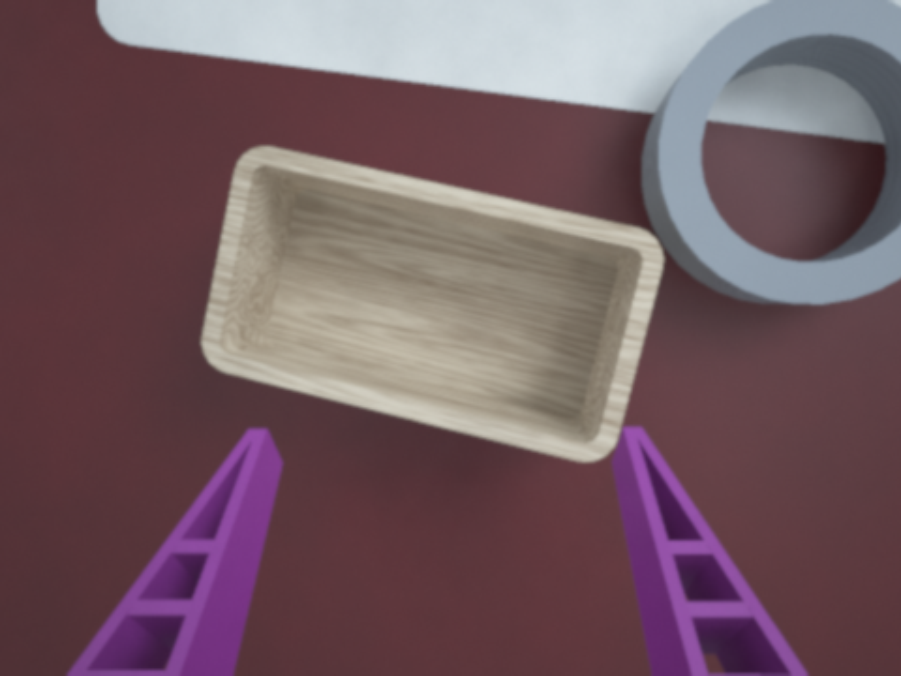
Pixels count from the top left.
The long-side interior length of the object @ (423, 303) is 13.0cm.
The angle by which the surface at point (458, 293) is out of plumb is 90 deg.
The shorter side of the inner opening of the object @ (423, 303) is 6.5cm.
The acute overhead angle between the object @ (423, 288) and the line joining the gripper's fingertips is 14 deg.
